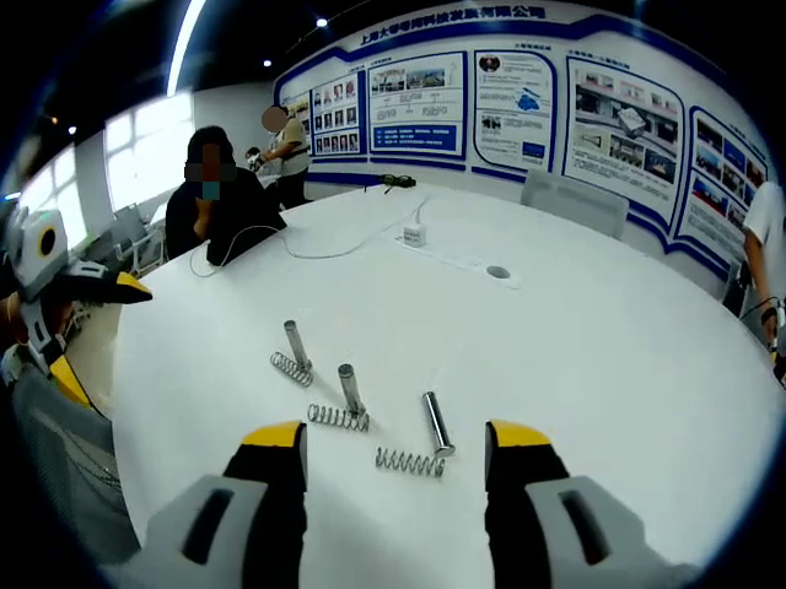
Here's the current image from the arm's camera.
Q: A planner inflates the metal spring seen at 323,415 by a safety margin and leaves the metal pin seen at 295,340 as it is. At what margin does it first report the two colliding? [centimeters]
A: 4.4 centimetres
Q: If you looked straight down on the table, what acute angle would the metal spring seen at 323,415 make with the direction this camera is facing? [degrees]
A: 82 degrees
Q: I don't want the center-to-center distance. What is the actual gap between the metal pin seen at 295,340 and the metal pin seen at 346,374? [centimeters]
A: 6.6 centimetres
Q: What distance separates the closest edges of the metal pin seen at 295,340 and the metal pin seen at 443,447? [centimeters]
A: 11.7 centimetres
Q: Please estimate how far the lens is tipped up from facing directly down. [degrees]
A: 56 degrees
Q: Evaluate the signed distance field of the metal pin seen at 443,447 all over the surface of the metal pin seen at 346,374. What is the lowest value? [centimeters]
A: 5.1 centimetres
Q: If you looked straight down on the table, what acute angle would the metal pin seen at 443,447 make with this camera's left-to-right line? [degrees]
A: 84 degrees
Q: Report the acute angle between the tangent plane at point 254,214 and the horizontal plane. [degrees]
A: 71 degrees
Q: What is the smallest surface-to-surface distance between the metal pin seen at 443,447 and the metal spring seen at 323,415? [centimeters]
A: 4.8 centimetres
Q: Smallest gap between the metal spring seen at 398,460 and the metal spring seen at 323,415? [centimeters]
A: 2.1 centimetres
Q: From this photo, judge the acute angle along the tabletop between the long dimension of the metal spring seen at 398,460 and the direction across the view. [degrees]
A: 14 degrees
